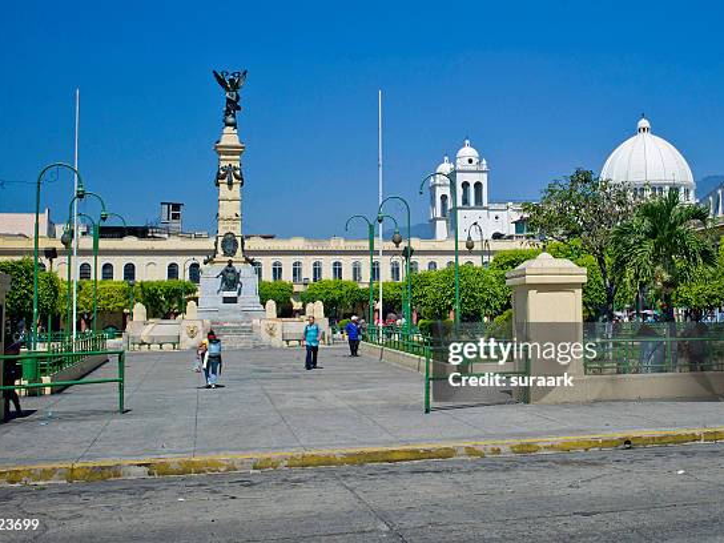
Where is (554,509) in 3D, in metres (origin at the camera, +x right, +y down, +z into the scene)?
(1.81, 2.23, 8.04)

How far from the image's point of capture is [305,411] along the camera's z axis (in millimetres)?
15239

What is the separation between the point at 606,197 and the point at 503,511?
34.1m

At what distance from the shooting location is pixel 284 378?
2318cm

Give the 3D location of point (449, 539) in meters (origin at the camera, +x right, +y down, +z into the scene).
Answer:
(0.72, 2.21, 7.04)

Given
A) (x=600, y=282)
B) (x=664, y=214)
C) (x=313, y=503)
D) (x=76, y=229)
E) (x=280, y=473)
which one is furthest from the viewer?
(x=600, y=282)

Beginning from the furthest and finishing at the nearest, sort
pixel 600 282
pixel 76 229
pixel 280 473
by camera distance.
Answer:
pixel 600 282 > pixel 76 229 > pixel 280 473

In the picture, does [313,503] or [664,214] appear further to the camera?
[664,214]

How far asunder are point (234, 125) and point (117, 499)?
48.5 metres

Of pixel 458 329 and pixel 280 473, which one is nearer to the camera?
pixel 280 473

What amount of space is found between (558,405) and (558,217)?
1019 inches

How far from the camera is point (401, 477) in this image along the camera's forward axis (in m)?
9.92

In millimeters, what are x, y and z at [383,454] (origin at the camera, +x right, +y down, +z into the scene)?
(283, 2362, 11032)

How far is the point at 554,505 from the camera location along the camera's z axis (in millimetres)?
8217

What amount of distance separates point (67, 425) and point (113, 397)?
460 cm

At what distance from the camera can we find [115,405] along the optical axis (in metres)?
16.6

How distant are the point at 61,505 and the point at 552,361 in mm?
9451

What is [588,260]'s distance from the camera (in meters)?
69.5

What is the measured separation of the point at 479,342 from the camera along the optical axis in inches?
660

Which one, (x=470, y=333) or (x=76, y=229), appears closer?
(x=470, y=333)

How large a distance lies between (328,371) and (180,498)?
16.9 m

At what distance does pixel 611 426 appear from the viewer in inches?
499

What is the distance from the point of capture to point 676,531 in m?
7.13
